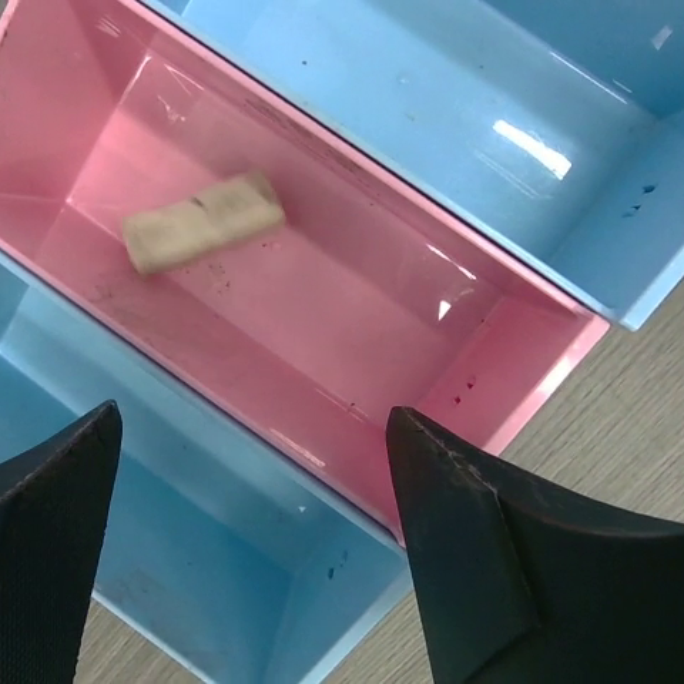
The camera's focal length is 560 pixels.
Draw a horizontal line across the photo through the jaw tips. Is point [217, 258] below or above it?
above
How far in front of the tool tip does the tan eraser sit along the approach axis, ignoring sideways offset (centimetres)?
8.2
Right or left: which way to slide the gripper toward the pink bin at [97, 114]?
left
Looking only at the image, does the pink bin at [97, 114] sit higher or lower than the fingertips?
higher
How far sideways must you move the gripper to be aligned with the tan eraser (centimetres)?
0.9 to the left
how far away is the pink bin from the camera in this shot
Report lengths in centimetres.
20.3
